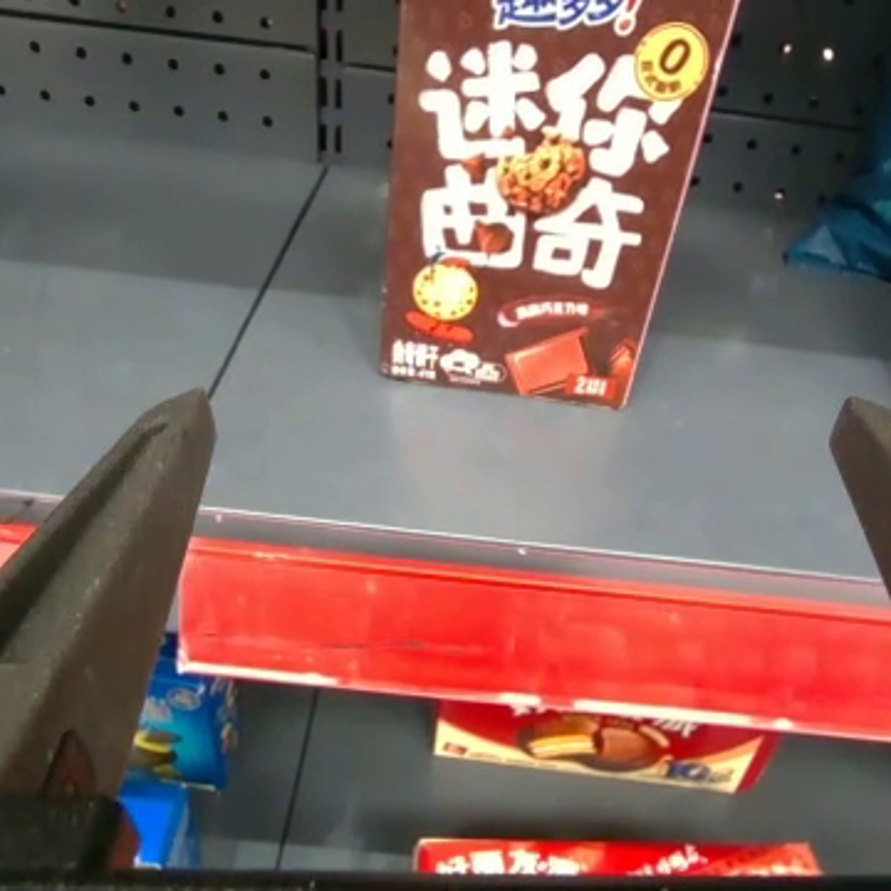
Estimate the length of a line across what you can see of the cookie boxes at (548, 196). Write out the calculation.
Actual span: about 8.7 cm
Opposite edges: (392, 188), (681, 204)
Span in pixels = sqrt((681 - 392)^2 + (204 - 188)^2) = 289 px
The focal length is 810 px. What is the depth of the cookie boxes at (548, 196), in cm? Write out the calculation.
Depth = focal length * actual span / span in pixels = 810 * 8.7 / 289 = 24.4 cm
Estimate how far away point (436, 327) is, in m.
0.270
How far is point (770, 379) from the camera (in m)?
0.306
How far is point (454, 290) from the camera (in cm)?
26.2
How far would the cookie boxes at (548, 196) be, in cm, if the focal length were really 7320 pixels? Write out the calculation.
Depth = focal length * actual span / span in pixels = 7320 * 8.7 / 289 = 220.4 cm
